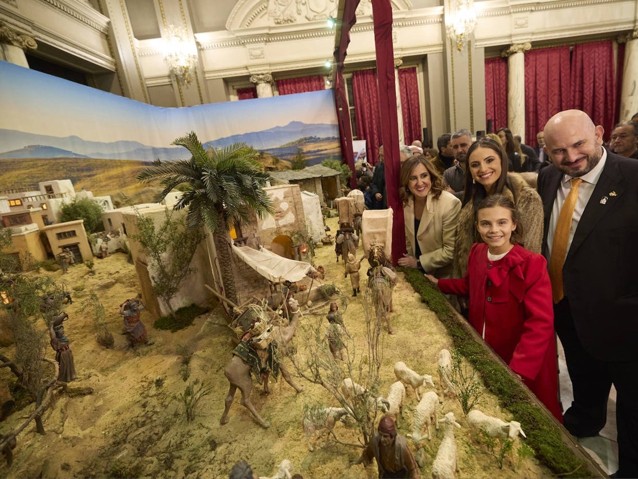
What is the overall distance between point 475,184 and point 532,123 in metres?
16.7

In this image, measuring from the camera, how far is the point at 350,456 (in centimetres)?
288

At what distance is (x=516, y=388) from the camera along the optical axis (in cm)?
296

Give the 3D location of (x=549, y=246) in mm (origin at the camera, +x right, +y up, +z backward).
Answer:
(2449, -70, -3325)

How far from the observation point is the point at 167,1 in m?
13.6

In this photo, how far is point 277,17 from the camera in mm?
14318

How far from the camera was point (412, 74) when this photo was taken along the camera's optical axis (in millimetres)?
15805

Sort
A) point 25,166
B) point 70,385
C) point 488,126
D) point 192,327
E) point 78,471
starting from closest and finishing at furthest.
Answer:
point 78,471, point 70,385, point 192,327, point 25,166, point 488,126

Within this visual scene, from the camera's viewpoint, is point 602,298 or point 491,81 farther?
point 491,81

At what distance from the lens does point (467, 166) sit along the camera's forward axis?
385cm

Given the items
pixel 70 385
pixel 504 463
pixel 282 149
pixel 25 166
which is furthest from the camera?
pixel 282 149

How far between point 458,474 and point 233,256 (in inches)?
184

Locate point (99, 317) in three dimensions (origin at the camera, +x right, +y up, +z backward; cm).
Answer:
(-428, -153, -602)

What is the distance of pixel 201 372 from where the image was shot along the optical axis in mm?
4950

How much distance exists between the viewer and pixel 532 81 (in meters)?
16.1

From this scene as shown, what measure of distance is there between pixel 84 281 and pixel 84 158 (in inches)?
159

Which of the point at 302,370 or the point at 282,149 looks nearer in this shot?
the point at 302,370

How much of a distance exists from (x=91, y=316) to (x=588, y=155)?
353 inches

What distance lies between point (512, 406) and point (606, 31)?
2062 centimetres

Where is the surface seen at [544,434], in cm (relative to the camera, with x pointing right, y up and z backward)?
(181, -157, -251)

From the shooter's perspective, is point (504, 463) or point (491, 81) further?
point (491, 81)

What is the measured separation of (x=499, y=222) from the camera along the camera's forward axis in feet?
9.98

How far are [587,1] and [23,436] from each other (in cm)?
2385
